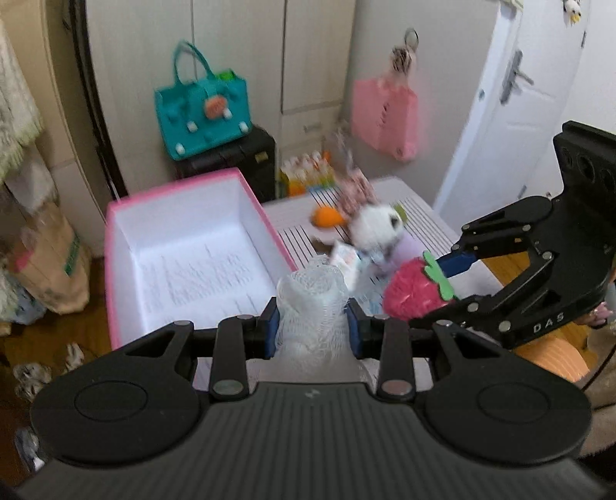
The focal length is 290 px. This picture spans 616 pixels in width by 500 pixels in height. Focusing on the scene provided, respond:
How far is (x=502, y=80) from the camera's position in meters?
0.699

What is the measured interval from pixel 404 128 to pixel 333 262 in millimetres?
748

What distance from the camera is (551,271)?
0.139m

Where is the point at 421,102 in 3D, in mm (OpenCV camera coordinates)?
(406, -493, 914)

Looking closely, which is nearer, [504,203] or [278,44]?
[278,44]

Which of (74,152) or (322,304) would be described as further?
(74,152)

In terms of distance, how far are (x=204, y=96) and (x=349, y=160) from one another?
784 mm

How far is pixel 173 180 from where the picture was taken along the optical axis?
1043 millimetres

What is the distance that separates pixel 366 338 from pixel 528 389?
2.55 inches

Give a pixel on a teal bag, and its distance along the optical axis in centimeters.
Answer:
(204,103), 75.2 centimeters

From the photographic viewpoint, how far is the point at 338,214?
482 millimetres

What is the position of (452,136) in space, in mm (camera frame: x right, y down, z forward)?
(489, -346, 857)

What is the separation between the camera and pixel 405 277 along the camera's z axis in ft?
0.661

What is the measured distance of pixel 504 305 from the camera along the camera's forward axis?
0.145 meters

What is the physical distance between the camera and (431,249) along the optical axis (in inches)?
19.06

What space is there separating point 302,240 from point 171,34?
31.67 inches

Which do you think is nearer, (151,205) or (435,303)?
(435,303)

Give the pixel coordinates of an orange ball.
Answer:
(327, 216)

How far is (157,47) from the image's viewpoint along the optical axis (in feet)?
2.187

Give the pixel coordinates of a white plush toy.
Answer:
(375, 227)

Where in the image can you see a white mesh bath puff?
(312,295)

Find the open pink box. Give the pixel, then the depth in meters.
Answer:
[127, 215], 0.355 meters
